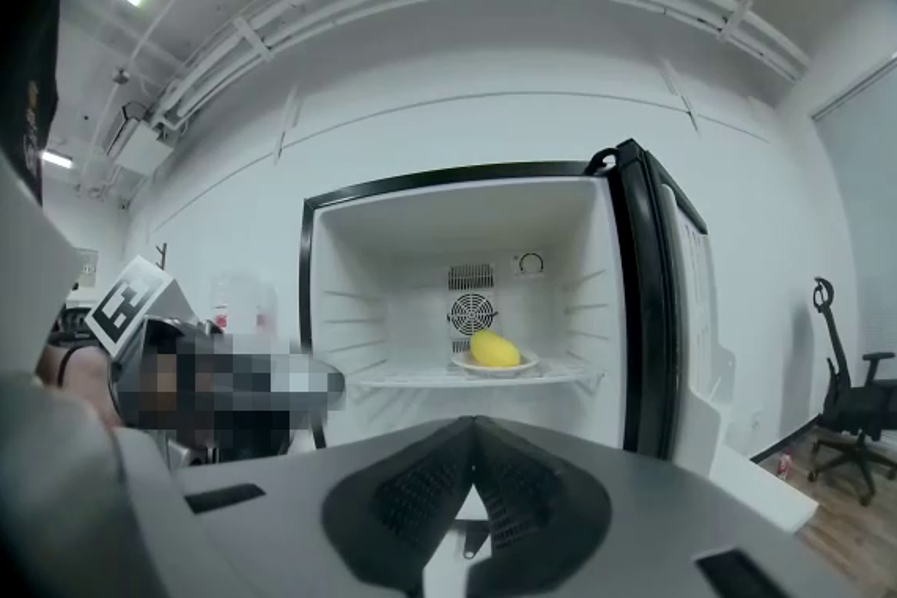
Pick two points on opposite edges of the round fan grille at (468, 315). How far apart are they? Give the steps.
Actual span ≈ 8.3 cm
Endpoints: (452, 325), (490, 303)
Span in pixels = √((490 − 452)² + (325 − 303)²) = 44 px
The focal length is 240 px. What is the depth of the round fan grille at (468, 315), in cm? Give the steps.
Depth = focal length × actual span ÷ span in pixels = 240 × 8.3 ÷ 44 = 45.3 cm
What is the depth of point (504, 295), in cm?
44.9
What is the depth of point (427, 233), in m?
0.369
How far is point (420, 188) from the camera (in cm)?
25.8
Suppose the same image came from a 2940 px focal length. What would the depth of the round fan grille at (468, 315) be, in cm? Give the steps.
Depth = focal length × actual span ÷ span in pixels = 2940 × 8.3 ÷ 44 = 554.6 cm
